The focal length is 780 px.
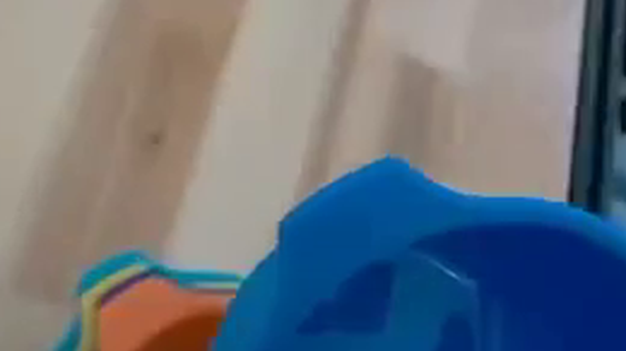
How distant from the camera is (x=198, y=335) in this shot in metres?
0.149

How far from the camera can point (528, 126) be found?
33.8 centimetres

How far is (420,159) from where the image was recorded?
298 mm

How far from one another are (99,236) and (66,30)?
0.068 meters

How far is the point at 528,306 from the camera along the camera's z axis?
13.1 cm

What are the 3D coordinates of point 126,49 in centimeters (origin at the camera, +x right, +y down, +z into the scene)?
(-5.9, -4.0, 24.8)

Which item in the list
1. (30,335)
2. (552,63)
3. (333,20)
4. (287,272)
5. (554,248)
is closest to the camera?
(287,272)

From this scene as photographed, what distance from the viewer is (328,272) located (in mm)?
102

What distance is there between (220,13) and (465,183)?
10.9cm

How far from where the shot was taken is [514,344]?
13.3 cm

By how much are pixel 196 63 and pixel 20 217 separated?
3.30 inches

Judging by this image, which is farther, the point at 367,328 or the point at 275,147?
the point at 275,147

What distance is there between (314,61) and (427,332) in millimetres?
172

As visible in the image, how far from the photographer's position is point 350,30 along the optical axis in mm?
306

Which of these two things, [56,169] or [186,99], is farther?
[186,99]

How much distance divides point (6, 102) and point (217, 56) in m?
0.077

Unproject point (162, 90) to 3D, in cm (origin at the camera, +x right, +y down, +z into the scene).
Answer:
(-4.8, -2.7, 24.9)

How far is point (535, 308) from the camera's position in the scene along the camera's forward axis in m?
0.130

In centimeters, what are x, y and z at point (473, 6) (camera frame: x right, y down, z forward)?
(6.2, -6.8, 35.1)

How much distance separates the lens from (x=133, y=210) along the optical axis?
0.225 meters

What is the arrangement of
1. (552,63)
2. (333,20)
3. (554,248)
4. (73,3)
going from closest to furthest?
(554,248) → (73,3) → (333,20) → (552,63)

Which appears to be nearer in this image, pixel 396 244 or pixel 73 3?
pixel 396 244

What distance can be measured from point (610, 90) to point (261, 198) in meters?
0.192
